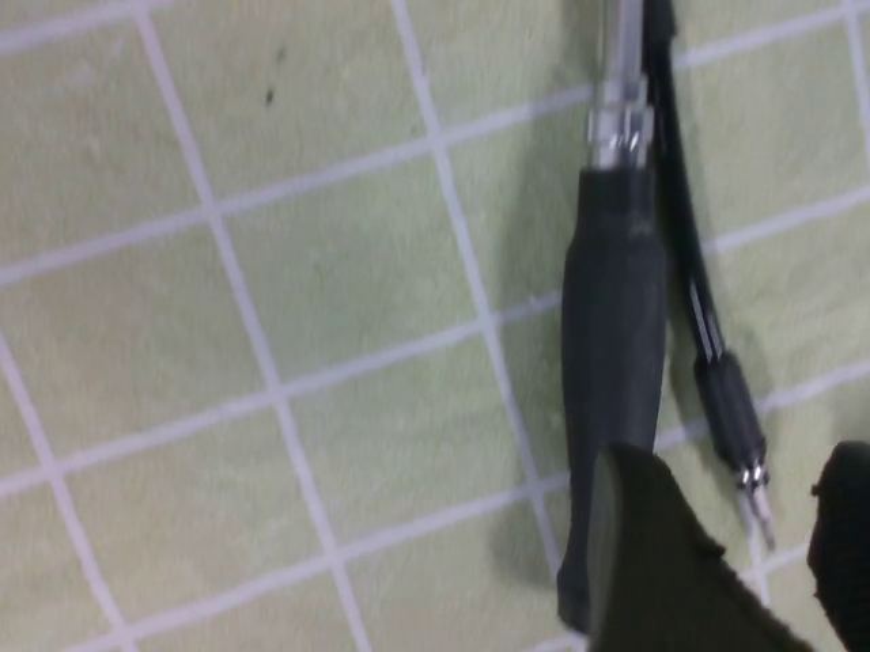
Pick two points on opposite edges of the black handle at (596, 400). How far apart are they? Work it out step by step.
Real span ≈ 1.9 cm
Edges: (564, 400), (658, 401)
Span in the image = √((658 − 564)² + (401 − 400)²) = 94 px
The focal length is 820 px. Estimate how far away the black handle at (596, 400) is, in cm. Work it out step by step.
Distance = focal length × real span ÷ span in the image = 820 × 1.9 ÷ 94 = 16.6 cm
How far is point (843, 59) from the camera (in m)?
0.182
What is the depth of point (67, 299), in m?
0.172
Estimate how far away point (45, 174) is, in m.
0.167
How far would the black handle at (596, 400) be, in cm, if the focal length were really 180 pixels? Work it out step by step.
Distance = focal length × real span ÷ span in the image = 180 × 1.9 ÷ 94 = 3.6 cm
